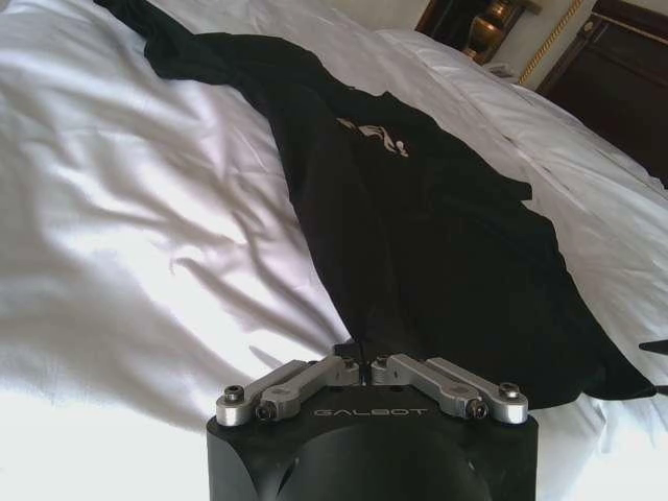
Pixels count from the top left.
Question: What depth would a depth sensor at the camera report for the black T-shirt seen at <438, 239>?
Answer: 49.4cm

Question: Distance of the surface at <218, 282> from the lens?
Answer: 28.7cm

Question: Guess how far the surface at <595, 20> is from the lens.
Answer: 206.9cm

